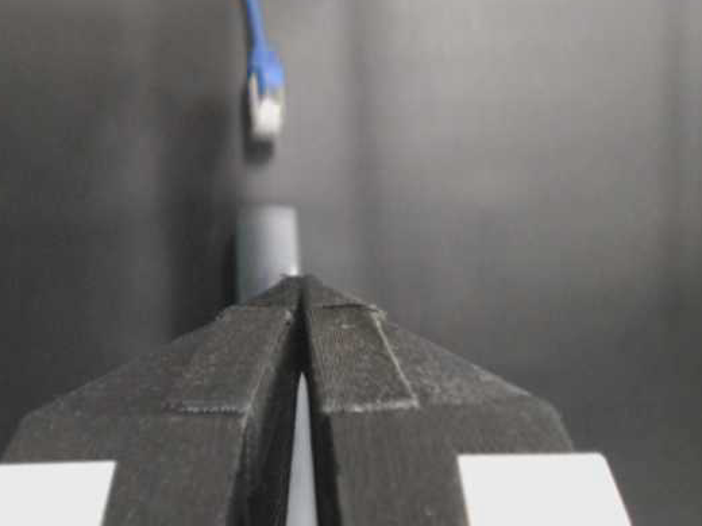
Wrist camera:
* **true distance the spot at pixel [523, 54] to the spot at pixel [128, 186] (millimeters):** 145
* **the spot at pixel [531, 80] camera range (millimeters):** 308
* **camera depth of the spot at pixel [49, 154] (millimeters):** 279
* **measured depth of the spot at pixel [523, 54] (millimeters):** 308
